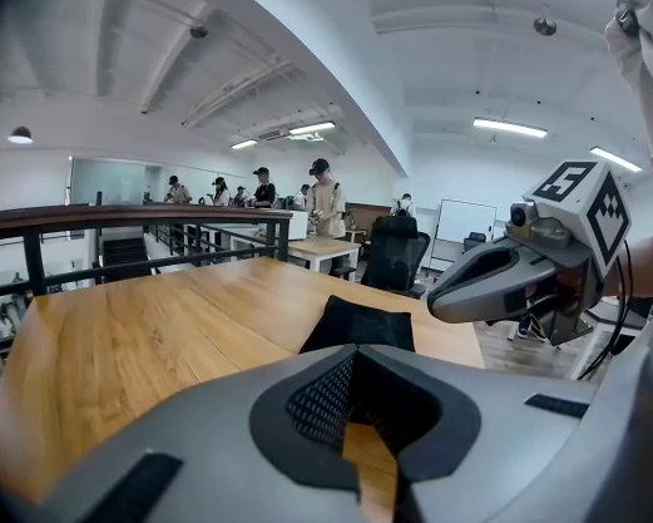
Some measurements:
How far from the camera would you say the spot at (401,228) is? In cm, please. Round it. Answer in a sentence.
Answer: In this image, the depth of the spot at (401,228) is roughly 145 centimeters.
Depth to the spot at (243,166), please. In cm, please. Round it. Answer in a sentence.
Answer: The camera is separated from the spot at (243,166) by 607 centimeters.
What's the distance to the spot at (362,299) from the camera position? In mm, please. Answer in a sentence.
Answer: In camera coordinates, the spot at (362,299) has a depth of 623 millimeters.
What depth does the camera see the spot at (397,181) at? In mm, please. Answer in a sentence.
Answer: The camera sees the spot at (397,181) at a depth of 3991 millimeters.
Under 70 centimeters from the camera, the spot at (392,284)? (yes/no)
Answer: No
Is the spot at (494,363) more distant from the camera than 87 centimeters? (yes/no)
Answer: Yes
